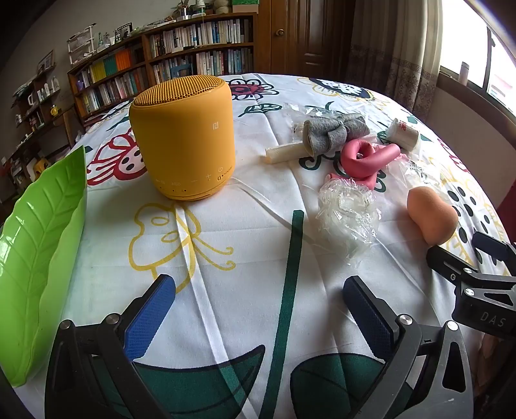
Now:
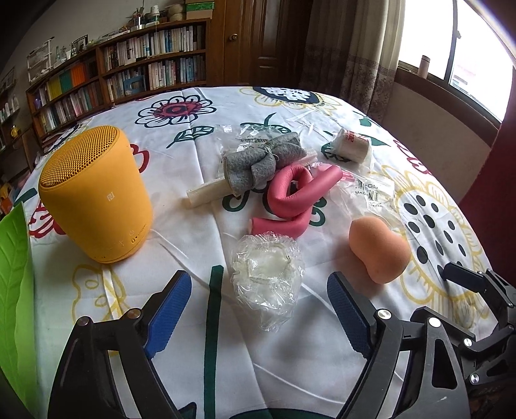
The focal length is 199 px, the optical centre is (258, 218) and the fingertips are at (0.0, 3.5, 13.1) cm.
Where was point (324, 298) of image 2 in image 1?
[390, 250]
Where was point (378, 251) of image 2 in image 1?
[433, 213]
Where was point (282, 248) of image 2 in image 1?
[360, 196]
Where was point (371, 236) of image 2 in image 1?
[427, 201]
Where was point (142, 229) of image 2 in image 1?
[228, 171]
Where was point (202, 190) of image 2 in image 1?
[281, 149]
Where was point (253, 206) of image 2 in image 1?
[325, 168]
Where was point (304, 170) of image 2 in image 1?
[368, 144]
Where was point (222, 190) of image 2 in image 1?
[299, 152]
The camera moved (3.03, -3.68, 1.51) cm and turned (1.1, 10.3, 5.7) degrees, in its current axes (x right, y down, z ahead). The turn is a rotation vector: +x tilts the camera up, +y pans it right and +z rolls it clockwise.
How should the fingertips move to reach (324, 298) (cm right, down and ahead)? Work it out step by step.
In image 1: (390, 250)
Lens distortion: too large to triangulate
Depth by eye ~ 12.2 cm
Right of the camera ~ 4.5 cm
Down from the camera ~ 5.4 cm
Offset = (right, down, depth) - fingertips = (4.5, 5.4, 12.2) - (0.0, 3.5, 13.1) = (4.5, 1.9, -0.9) cm
Between the fingers? maybe
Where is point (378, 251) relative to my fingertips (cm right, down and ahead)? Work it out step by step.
In image 1: (433, 213)
Lens distortion: too large to triangulate
Depth by eye ~ 11.8 cm
Right of the camera ~ 8.2 cm
Down from the camera ~ 2.3 cm
Offset = (right, down, depth) - fingertips = (8.2, 2.3, 11.8) - (0.0, 3.5, 13.1) = (8.2, -1.2, -1.3) cm
Between the fingers? no
